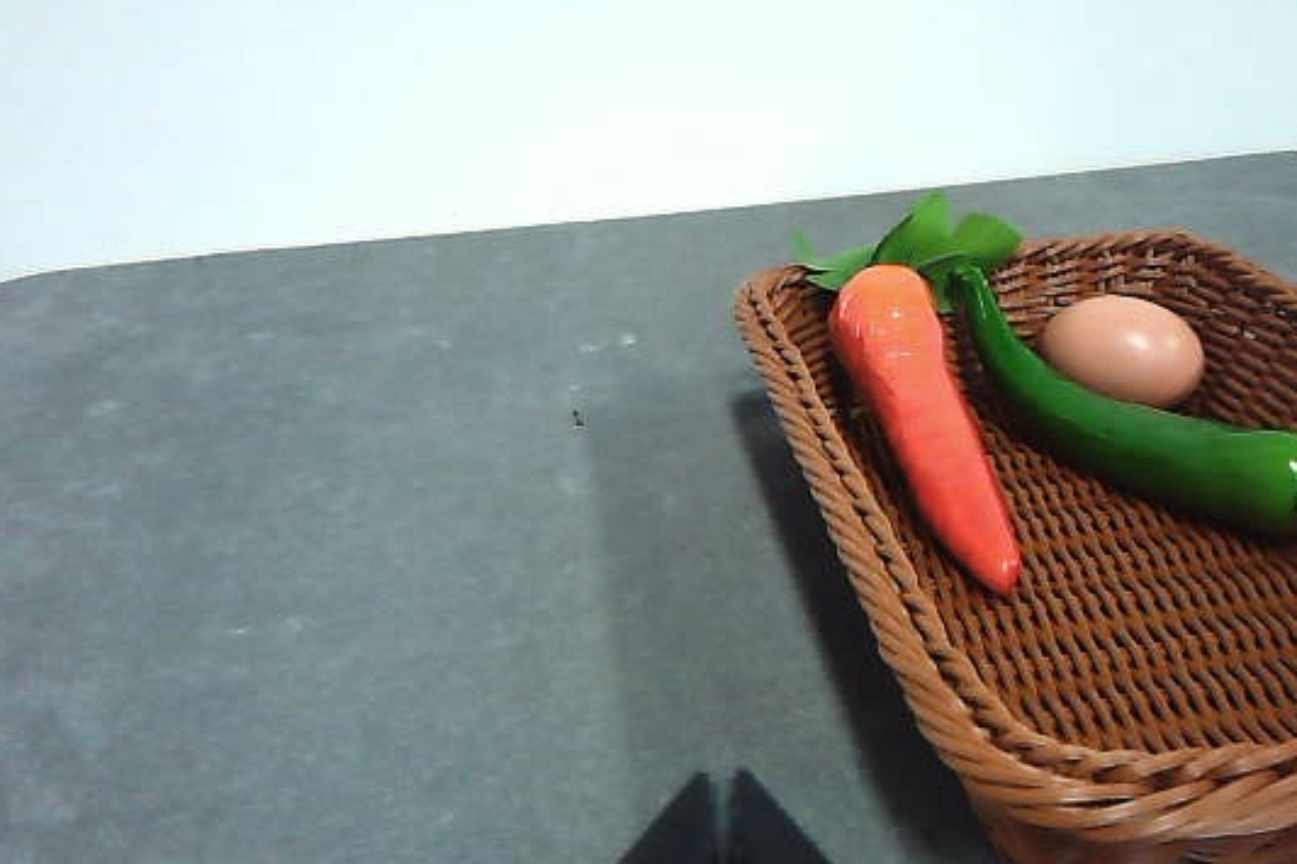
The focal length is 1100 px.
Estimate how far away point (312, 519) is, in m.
0.42
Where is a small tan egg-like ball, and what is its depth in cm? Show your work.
Location: (1125, 346)
Endpoints: (1052, 317), (1201, 377)
Size in the image = sqrt((1201 - 1052)^2 + (377 - 317)^2) = 161 px
Real size ≈ 5.9 cm
Depth = focal length * real size / size in the image = 1100 * 5.9 / 161 = 40.3 cm
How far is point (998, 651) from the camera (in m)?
0.32
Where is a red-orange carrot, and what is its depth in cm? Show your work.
Location: (886, 327)
Endpoints: (891, 446), (973, 416)
Size in the image = sqrt((973 - 891)^2 + (446 - 416)^2) = 87 px
Real size ≈ 2.9 cm
Depth = focal length * real size / size in the image = 1100 * 2.9 / 87 = 36.7 cm
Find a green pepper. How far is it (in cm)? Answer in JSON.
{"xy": [1259, 480], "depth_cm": 33.5}
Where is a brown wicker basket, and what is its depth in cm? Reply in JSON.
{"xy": [1196, 707], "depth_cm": 29.5}
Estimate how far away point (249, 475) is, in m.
0.45
